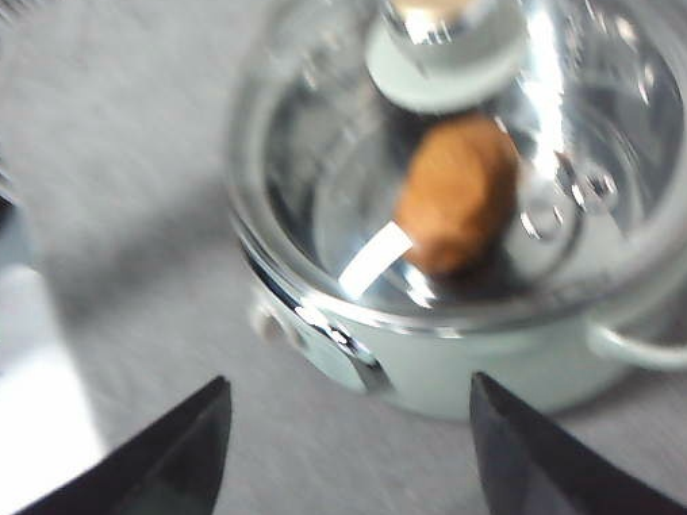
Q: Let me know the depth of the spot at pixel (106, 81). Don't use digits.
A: Fifty-nine centimetres.
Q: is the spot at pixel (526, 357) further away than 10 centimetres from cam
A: Yes.
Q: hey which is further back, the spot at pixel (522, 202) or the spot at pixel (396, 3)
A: The spot at pixel (522, 202).
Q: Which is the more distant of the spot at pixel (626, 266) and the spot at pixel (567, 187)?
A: The spot at pixel (567, 187).
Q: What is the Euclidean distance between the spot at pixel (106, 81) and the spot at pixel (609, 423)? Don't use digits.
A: Fifty-two centimetres.
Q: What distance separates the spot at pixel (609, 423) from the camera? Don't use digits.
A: Thirty-four centimetres.
